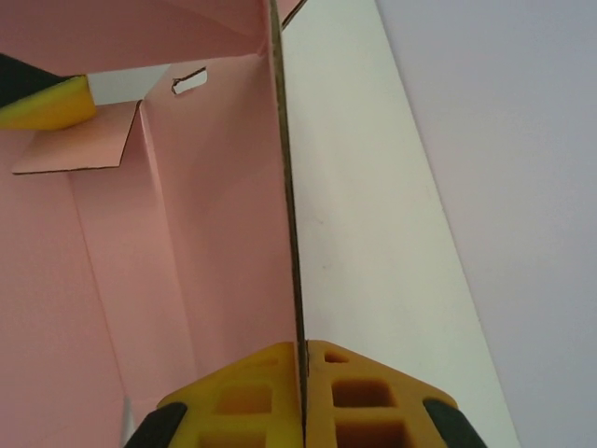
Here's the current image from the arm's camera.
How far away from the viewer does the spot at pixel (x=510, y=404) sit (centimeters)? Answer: I'd say 42.0 cm.
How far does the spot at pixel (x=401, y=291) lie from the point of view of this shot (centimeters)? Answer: The spot at pixel (x=401, y=291) sits about 36.9 cm away.
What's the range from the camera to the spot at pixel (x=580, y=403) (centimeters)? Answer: I'd estimate 37.0 cm.
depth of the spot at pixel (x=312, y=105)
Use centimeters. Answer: I'd say 34.8 cm.
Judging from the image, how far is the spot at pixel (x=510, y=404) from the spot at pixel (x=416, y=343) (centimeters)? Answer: Approximately 16.5 cm.
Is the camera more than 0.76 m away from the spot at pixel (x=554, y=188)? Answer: No
